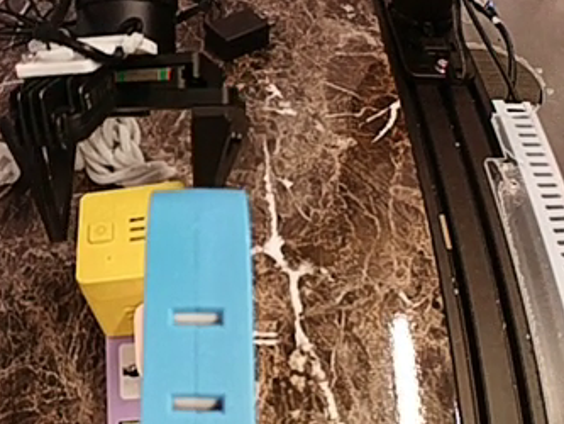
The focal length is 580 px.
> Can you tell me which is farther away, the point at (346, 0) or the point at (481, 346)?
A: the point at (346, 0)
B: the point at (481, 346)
A
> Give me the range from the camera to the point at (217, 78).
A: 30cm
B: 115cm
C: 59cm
A
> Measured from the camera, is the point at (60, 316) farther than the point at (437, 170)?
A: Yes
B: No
B
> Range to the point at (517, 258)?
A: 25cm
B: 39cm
B
